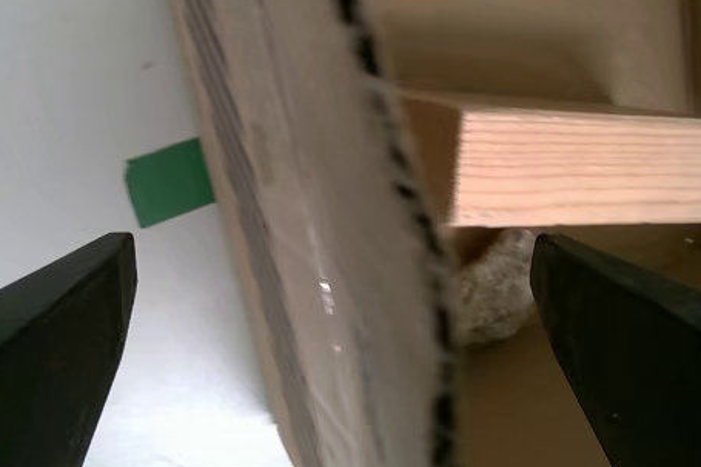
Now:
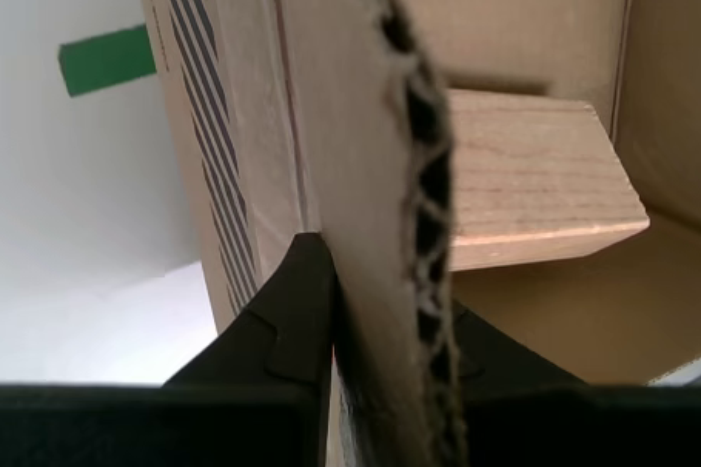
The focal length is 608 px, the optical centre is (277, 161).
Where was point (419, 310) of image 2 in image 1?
on the gripper
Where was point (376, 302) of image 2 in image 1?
on the gripper
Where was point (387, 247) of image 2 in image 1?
on the gripper
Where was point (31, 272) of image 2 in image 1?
hidden
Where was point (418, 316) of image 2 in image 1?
on the gripper
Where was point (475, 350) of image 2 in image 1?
on the gripper
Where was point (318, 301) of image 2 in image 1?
on the gripper
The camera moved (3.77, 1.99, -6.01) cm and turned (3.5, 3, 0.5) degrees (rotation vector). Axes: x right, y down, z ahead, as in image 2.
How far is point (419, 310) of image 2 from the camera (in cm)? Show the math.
Same point in image 1: it moves with the camera, so can't triangulate
Estimated depth ≈ 6.2 cm
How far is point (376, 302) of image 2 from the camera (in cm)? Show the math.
Same point in image 1: it moves with the camera, so can't triangulate
Estimated depth ≈ 7.7 cm
